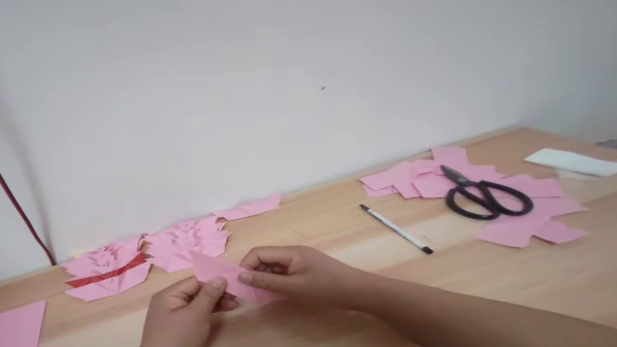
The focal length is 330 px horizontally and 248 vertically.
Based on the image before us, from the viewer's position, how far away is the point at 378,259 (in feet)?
1.35

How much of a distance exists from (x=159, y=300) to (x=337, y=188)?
367 mm

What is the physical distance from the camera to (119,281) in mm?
370

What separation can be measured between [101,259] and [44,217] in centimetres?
11.3

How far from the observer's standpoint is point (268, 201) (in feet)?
1.74

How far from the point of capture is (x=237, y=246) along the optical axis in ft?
1.43

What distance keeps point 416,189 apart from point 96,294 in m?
0.50

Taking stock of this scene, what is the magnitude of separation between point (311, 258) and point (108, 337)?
10.75 inches

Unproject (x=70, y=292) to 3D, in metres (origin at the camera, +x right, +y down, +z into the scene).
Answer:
(-0.325, 0.213, 0.360)

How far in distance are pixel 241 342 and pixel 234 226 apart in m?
0.23

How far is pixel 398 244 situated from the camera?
43.8 cm

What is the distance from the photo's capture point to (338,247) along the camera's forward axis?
1.415 feet

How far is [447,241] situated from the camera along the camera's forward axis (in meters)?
0.44

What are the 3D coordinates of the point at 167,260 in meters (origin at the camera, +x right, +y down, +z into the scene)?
(-0.193, 0.157, 0.409)

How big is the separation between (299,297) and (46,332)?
335 mm

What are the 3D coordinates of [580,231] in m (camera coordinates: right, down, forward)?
(0.295, 0.093, 0.448)

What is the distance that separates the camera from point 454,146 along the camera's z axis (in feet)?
2.16

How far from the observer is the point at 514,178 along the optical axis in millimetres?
553
